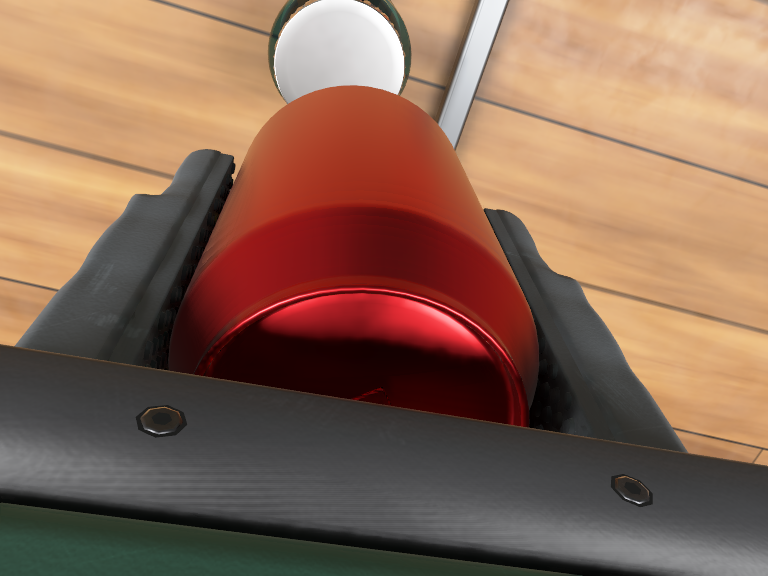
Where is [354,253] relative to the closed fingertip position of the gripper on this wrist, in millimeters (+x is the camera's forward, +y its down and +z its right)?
(-84, 13, 4)

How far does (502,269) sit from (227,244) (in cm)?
4.5

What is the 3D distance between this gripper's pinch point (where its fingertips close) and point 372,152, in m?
0.054

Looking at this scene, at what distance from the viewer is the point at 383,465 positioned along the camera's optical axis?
69mm

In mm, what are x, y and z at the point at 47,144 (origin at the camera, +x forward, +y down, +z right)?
(537, -113, -265)

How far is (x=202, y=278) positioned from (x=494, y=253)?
4.8 cm

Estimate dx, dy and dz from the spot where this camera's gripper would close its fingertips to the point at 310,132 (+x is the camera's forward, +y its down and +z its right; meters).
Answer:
(-0.037, -0.016, -0.008)

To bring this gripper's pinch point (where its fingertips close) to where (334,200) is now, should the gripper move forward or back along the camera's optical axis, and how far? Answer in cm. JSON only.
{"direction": "back", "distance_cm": 7.6}

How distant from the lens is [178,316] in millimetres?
113

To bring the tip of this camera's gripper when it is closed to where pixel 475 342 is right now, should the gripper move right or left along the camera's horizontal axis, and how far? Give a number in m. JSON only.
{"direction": "right", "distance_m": 0.022}

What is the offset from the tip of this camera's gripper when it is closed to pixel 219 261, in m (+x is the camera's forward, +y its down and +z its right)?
(-0.077, 0.014, -0.018)

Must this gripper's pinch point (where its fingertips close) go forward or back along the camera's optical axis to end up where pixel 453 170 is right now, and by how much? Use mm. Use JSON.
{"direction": "back", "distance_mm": 37}

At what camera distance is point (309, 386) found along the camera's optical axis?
0.106 meters

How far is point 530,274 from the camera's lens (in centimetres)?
15.0

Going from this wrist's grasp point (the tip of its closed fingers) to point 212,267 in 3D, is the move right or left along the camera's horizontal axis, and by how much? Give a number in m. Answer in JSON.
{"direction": "left", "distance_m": 0.019}

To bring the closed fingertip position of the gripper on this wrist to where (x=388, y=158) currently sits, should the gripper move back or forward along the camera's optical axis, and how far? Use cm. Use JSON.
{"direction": "back", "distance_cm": 5.4}

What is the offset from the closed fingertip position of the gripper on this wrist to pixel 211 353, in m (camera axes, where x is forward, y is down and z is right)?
(-0.086, 0.027, -0.017)

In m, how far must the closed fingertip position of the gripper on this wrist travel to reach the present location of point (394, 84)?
0.241

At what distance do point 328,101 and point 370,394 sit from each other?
9.2 centimetres

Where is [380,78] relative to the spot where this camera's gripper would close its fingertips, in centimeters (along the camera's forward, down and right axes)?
(21.5, -10.5, 0.6)
